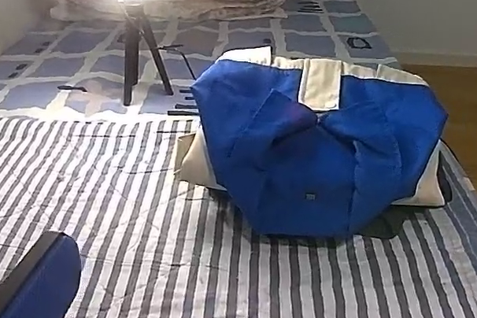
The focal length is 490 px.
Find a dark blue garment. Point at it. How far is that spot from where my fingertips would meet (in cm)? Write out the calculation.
Where the fingertips would meet: pixel (277, 222), depth ≈ 12.9 cm
Dark blue garment: pixel (301, 170), depth ≈ 50.1 cm
Forward = object depth - fingertip depth = 50.1 - 12.9 = 37.2 cm
Right of the fingertips ≈ 2.8 cm
Down from the fingertips ≈ 4.8 cm
Straight-line distance = √(forward² + right² + down²) = √(37.2² + 2.8² + 4.8²) = 37.6 cm
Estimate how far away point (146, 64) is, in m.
0.963
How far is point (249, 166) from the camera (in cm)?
50.2
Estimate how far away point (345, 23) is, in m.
1.308
